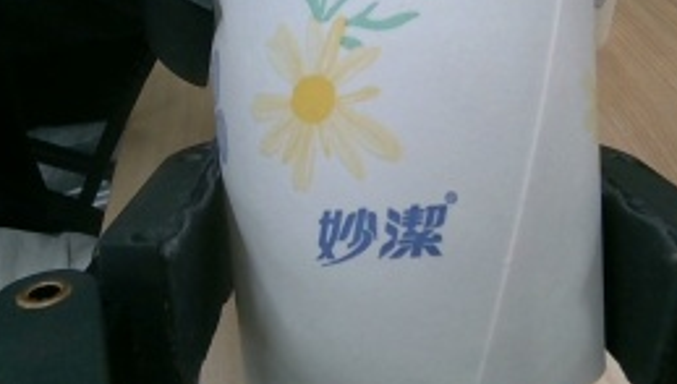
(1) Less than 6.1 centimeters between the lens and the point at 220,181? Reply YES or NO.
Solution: NO
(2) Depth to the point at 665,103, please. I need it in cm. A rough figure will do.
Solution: Its depth is about 27 centimeters.
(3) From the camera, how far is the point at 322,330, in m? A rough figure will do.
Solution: The depth is 0.07 meters.
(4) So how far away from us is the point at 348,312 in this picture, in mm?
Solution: About 72 millimeters from the camera.
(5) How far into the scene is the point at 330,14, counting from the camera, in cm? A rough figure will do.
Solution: It's 7 centimeters away.
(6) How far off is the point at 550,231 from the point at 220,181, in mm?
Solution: I'd say 45 millimeters.
